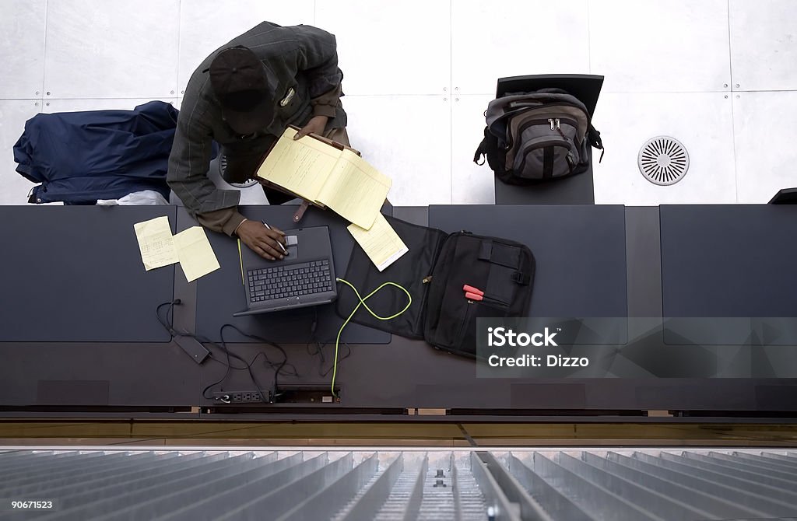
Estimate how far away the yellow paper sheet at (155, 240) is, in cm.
175.6
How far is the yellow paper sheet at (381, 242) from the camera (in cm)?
172.7
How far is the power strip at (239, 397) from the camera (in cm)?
168.6
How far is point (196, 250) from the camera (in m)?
1.742
